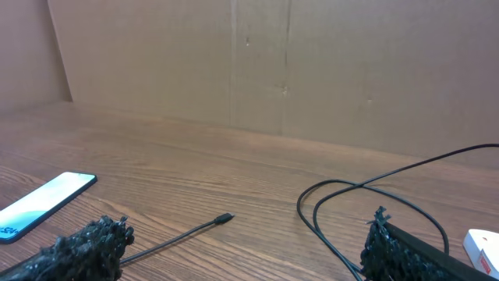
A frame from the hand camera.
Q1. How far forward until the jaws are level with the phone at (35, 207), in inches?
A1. about 9.2 inches

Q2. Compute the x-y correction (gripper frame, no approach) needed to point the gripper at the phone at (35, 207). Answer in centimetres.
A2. left by 32.7 centimetres / down by 18.4 centimetres

